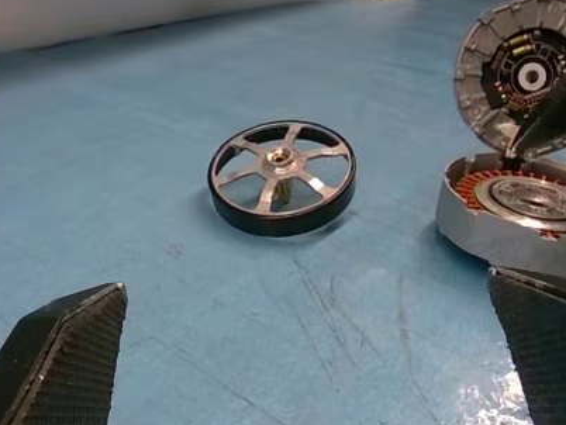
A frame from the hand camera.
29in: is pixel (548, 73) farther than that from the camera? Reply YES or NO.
NO.

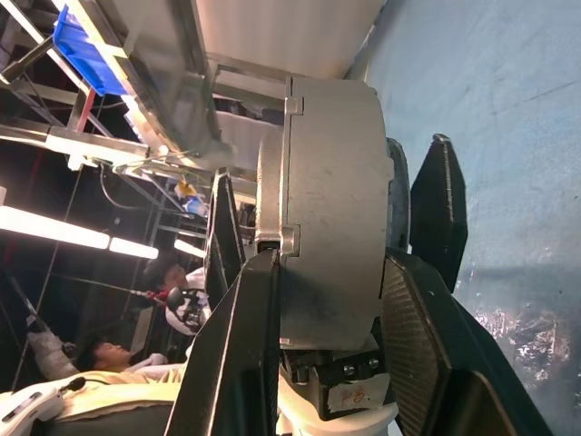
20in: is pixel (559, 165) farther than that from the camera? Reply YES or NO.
NO.

